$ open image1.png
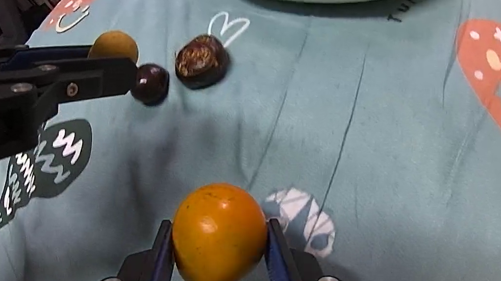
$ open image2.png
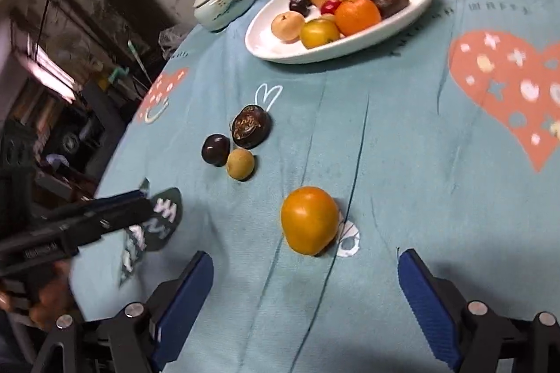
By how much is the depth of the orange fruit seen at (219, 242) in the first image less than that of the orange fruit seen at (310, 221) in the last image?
57 millimeters
